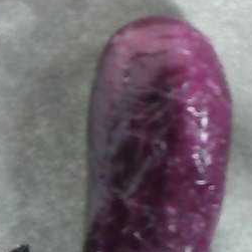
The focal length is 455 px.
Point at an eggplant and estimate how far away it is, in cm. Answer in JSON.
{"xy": [153, 227], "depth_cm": 12.1}
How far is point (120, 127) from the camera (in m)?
0.12
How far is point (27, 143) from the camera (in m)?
0.16
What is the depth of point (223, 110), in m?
0.12
